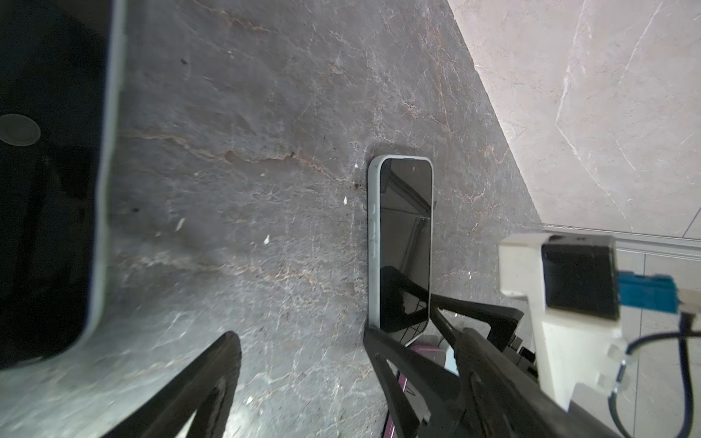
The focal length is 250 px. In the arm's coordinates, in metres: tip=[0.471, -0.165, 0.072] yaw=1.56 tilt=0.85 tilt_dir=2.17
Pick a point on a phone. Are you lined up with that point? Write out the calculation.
Phone: at (400, 177)
Where the gripper would land if it went straight down: (276, 304)
Error right in the picture ≈ 0.095 m
Error up in the picture ≈ 0.070 m
Picture right, in the arm's axes = (cos(yaw), sin(yaw)) = (cos(1.56), sin(1.56)) = (0.011, 1.000)
Picture up, in the arm's axes = (-sin(yaw), cos(yaw)) = (-1.000, 0.011)
Move = error right × picture right + error up × picture up = 0.095 × (0.011, 1.000) + 0.070 × (-1.000, 0.011) = (-0.069, 0.096) m
Target = tip + move = (0.471, -0.165) + (-0.069, 0.096) = (0.402, -0.069) m
Distance to move = √((-0.069)² + 0.096²) = 0.118 m
Lined up (within 0.02 m)? 0.118 ≥ 0.02, so no
